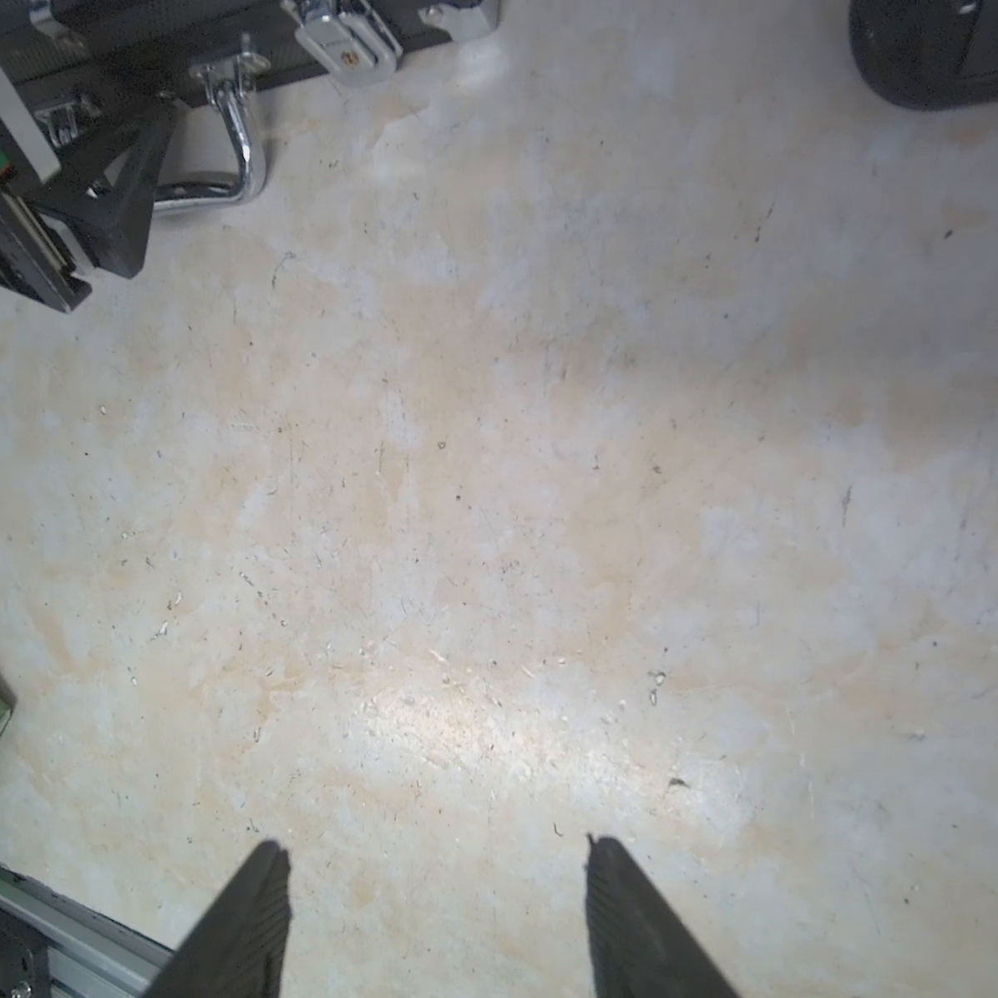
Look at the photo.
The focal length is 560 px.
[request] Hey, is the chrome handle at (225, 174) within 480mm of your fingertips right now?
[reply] Yes
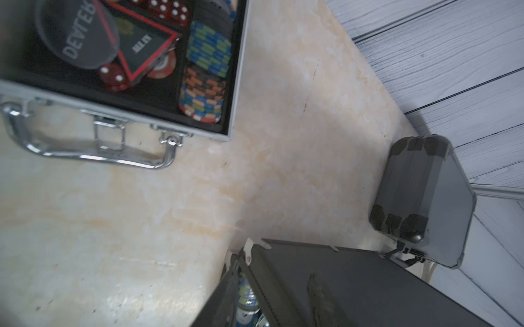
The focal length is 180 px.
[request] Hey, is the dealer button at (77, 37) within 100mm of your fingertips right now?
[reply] No
